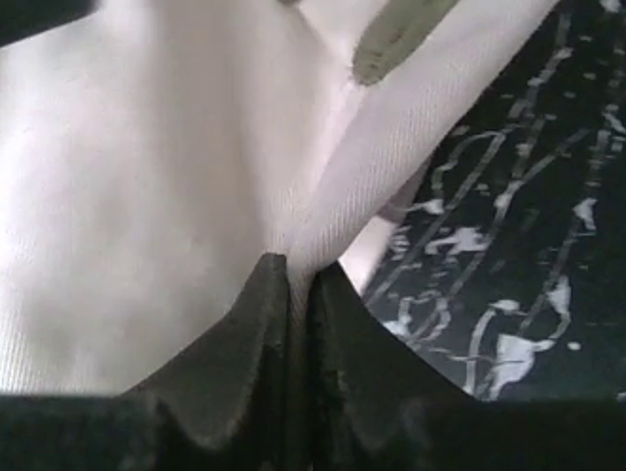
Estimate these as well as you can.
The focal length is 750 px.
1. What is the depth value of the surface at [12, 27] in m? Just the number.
0.127
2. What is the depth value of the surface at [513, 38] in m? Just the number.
0.130
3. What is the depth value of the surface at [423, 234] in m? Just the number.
0.301
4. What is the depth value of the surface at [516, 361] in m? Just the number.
0.290
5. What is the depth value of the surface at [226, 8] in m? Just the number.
0.159
